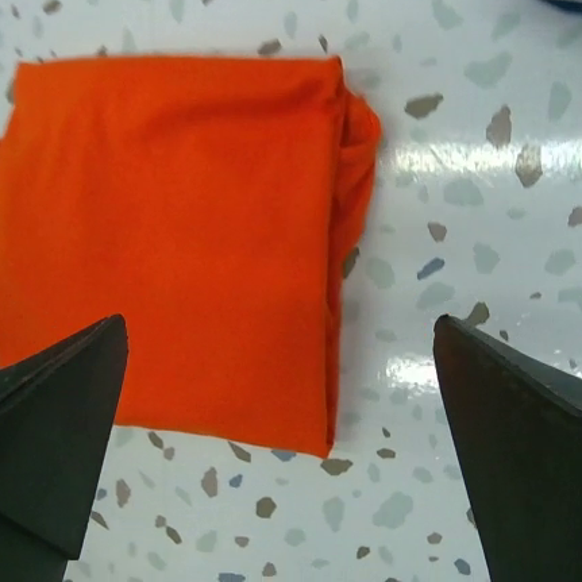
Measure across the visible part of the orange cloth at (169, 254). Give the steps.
Physical size ≈ 21.4 cm
Opposite edges: (143, 425), (200, 58)
Size in the image = √((200 - 143)² + (425 - 58)²) = 371 px
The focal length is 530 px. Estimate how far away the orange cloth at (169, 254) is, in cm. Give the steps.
Depth = focal length × physical size / size in the image = 530 × 21.4 / 371 = 30.6 cm
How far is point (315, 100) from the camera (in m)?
0.27
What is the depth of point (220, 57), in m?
0.29
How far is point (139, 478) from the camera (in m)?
0.36
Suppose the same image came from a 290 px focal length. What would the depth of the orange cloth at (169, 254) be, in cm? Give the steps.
Depth = focal length × physical size / size in the image = 290 × 21.4 / 371 = 16.7 cm
